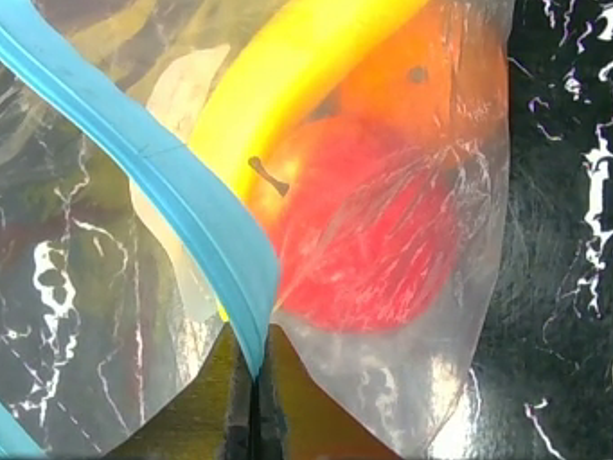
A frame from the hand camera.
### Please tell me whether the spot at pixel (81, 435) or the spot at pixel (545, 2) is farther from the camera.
The spot at pixel (81, 435).

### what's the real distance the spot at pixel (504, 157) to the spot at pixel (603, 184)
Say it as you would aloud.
Two inches.

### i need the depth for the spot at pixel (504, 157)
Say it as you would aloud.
Thirteen inches.

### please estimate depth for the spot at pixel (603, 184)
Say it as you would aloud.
Thirteen inches.

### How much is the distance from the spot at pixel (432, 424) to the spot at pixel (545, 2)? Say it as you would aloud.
Eight inches.

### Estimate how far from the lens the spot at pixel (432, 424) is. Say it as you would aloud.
Fourteen inches.

